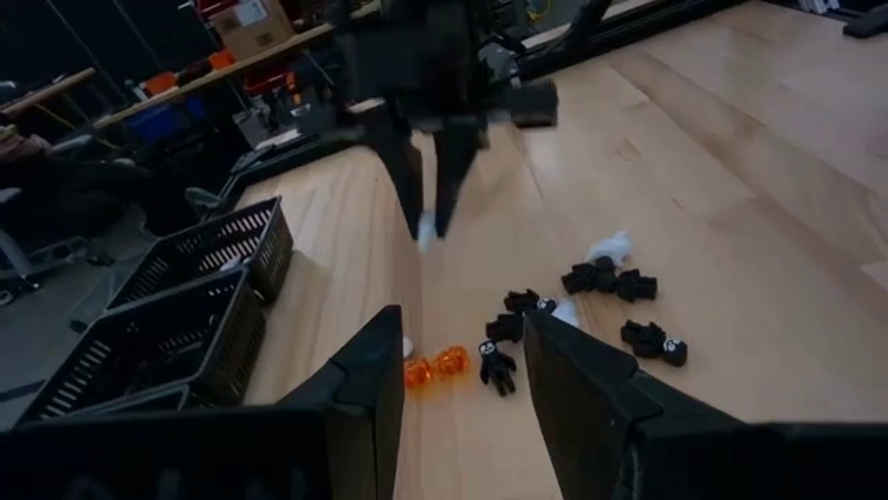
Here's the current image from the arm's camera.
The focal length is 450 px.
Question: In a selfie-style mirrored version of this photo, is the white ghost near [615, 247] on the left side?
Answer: yes

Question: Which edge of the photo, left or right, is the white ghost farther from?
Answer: left

